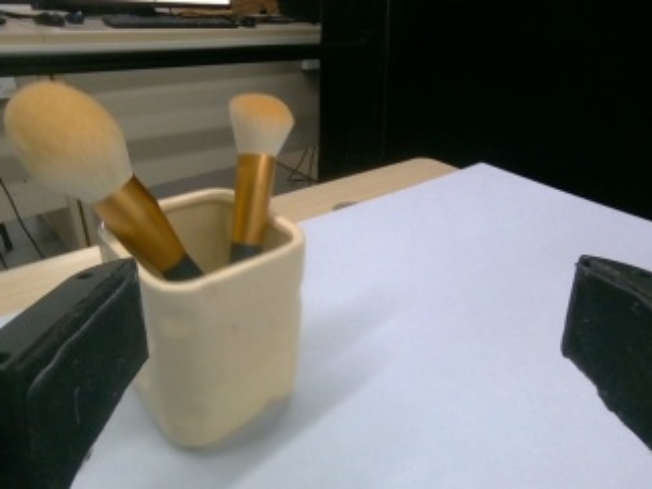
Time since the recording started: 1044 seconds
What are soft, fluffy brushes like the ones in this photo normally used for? They are normally used for applying and blending powder make-up.
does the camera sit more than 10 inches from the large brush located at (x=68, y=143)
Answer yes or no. no
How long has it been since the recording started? It has been 1044 seconds since the recording started.
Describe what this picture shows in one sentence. A cream-coloured holder with two soft-bristled brushes in it stands on a white surface between the dark jaws of a gripper.
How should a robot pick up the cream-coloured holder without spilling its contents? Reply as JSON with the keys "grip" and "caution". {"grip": "hold the outer sides gently but firmly", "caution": "keep it upright so that nothing falls out"}
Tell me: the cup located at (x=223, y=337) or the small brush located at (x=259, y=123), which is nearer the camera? the cup
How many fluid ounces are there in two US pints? There are 32 US fluid ounces in two US pints.
